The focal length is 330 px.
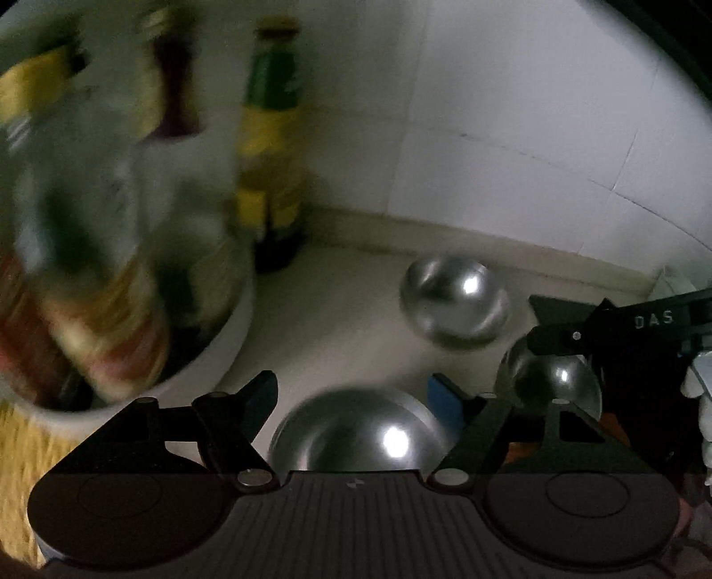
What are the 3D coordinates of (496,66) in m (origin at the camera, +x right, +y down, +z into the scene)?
(0.161, -0.260, 0.276)

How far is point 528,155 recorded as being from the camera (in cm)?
35.0

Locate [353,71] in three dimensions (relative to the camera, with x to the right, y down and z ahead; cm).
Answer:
(0.3, -24.3, 29.2)

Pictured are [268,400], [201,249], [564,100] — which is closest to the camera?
[268,400]

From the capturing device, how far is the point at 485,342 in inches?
11.79

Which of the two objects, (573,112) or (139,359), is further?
(573,112)

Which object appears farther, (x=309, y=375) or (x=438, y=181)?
(x=438, y=181)

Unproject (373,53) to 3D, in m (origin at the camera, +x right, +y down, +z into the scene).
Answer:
(0.023, -0.258, 0.278)

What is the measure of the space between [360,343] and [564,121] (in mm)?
373

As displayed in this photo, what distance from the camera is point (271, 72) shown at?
23.5cm

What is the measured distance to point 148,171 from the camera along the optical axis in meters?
0.152

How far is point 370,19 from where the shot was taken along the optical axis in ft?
0.819

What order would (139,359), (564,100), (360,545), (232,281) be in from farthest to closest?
(564,100), (232,281), (139,359), (360,545)

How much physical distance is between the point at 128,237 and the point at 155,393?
10.9cm

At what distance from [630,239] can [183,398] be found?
67.1 centimetres

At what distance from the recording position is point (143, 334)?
168 millimetres

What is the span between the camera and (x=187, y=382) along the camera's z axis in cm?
21.5

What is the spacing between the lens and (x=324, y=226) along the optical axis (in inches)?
16.38

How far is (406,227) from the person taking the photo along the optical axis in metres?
0.419

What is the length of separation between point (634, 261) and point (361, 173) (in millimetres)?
528

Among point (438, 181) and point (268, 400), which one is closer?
point (268, 400)

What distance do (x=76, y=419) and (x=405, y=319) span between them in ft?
1.069

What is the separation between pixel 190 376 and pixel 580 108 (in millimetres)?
509
